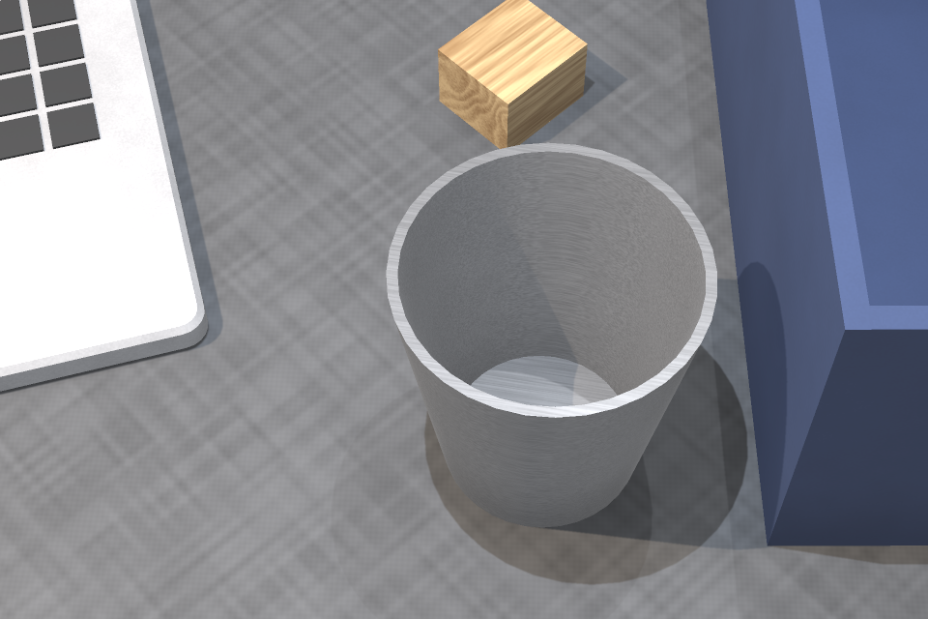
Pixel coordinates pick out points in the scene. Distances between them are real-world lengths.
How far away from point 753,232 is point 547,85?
0.309 ft

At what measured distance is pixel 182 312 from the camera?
1.651 ft

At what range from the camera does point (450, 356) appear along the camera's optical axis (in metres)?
0.477

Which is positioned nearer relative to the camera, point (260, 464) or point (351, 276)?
point (260, 464)

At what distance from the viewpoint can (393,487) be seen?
48.3 centimetres

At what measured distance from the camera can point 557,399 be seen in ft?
1.621

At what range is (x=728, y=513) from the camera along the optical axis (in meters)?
0.477

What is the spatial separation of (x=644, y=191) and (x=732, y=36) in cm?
12.0

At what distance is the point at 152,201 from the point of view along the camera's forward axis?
527 mm

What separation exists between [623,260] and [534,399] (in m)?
0.060

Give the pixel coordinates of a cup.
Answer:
(549, 321)

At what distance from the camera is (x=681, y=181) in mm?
545

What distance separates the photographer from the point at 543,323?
0.491 m

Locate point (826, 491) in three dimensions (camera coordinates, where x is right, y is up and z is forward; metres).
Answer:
(0.100, -0.050, 0.441)

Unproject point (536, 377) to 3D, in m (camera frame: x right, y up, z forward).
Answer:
(0.023, -0.021, 0.499)

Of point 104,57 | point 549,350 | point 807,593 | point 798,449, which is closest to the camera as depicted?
point 798,449

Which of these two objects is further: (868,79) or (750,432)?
(868,79)

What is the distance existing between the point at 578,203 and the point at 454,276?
1.62 inches
